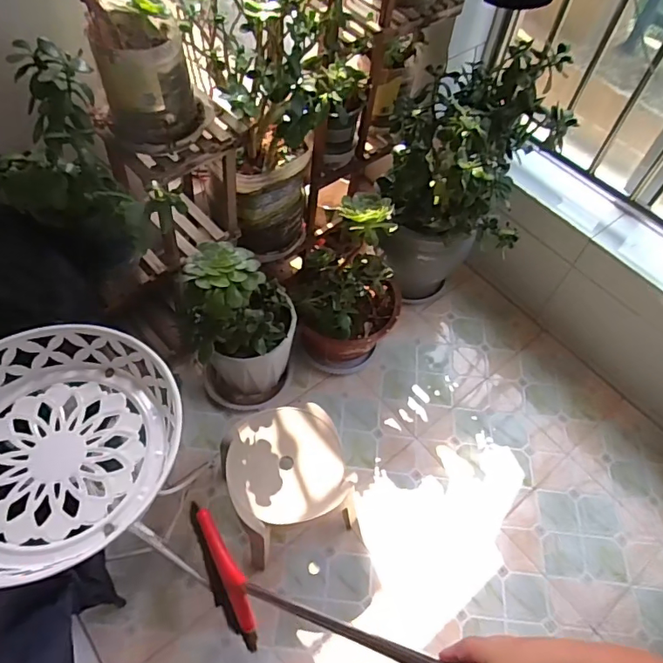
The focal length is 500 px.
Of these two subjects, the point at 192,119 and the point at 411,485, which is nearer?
the point at 192,119

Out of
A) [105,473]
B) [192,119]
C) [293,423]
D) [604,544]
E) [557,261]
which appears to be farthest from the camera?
[557,261]

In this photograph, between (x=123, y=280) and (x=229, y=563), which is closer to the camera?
(x=229, y=563)

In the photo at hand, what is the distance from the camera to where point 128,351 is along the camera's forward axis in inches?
26.87

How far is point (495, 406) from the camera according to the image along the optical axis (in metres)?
1.485

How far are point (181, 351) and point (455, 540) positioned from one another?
35.61 inches

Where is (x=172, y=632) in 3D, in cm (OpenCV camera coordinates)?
(-35.5, 67.0, 112.3)

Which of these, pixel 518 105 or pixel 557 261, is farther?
pixel 557 261

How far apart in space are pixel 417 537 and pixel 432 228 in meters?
0.780

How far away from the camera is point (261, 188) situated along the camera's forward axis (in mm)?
1193

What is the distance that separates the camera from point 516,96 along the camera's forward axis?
3.687ft

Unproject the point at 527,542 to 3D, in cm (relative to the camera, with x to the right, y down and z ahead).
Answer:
(48.9, 52.6, 125.9)

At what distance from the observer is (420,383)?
1485mm

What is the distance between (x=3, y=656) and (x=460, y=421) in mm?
1112

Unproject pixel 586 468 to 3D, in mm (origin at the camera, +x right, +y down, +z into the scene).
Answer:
(694, 371, 1370)

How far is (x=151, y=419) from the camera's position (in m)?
0.661

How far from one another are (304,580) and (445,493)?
0.419 metres

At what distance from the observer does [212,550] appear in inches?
40.82

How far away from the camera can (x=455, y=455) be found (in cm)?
136.5

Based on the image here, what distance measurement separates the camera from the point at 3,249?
93.3 centimetres

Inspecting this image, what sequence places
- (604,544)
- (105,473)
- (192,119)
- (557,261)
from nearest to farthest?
(105,473) < (192,119) < (604,544) < (557,261)

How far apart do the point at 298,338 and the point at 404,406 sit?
1.190ft

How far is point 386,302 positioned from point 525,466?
1.908 feet
